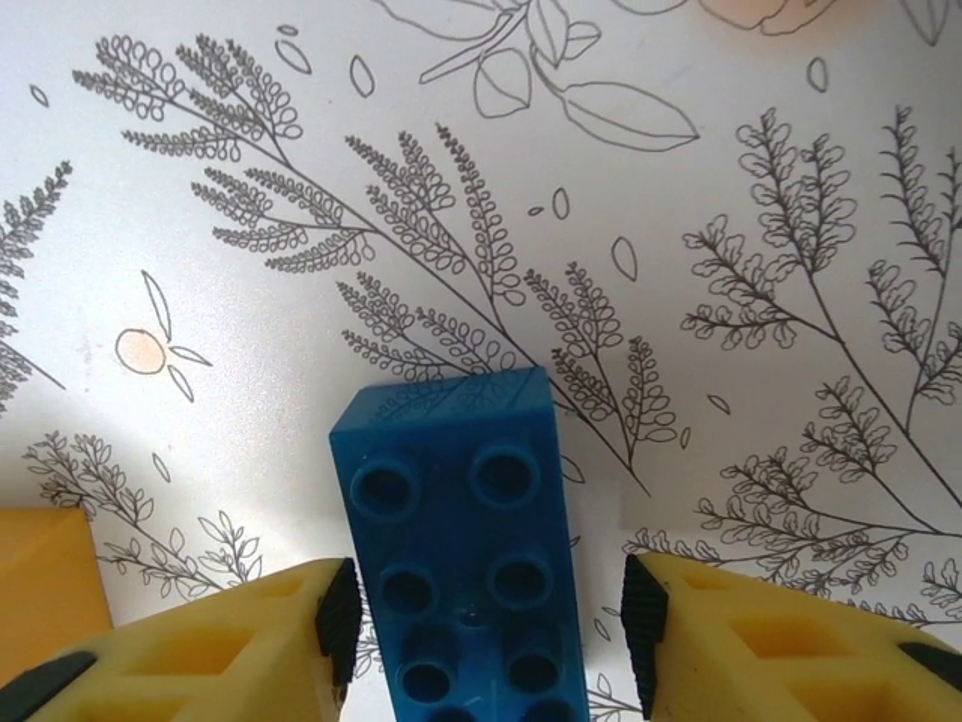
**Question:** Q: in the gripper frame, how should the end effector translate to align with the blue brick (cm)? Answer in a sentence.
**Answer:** The horizontal and vertical correction to target the blue brick is 0.6 cm to the left and 1.6 cm up.

